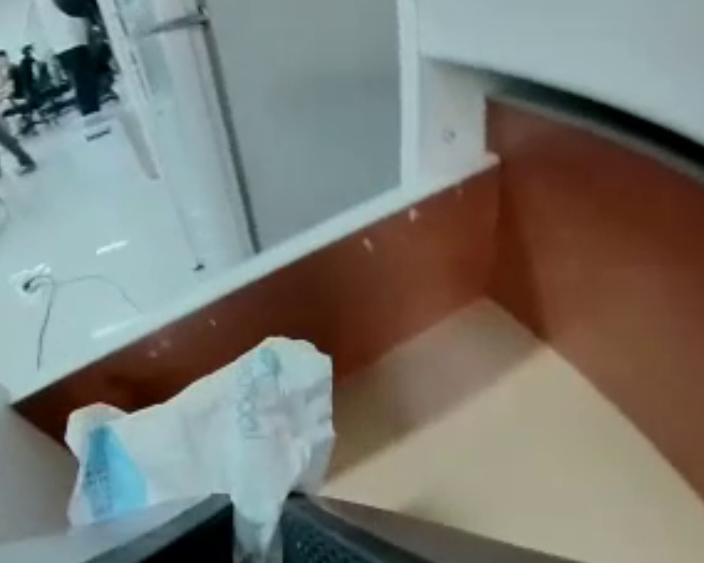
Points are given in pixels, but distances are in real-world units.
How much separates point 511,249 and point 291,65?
1.317 ft

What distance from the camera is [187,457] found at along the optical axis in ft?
0.329

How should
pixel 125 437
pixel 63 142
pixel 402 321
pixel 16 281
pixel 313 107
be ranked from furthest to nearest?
1. pixel 63 142
2. pixel 16 281
3. pixel 313 107
4. pixel 402 321
5. pixel 125 437

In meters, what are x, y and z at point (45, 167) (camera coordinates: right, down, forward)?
(-1.807, -0.739, 1.760)

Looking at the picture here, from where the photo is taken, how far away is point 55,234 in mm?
1288

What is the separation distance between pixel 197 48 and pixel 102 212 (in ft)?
4.298

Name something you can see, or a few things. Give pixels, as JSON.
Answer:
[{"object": "drawer", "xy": [650, 296]}]

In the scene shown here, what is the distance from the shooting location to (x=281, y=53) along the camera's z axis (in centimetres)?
45.2

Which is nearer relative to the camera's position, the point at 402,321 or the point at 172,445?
the point at 172,445

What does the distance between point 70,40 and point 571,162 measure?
122.55 inches

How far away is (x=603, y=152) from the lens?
0.158 metres

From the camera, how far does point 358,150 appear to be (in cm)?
59.9

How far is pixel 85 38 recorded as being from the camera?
6.459ft

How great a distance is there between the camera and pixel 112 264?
3.735 feet

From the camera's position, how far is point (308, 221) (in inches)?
24.40

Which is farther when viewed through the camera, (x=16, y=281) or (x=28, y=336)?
(x=16, y=281)

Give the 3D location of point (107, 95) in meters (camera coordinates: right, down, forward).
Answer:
(-1.742, -1.437, 2.270)

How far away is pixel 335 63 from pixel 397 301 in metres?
0.429
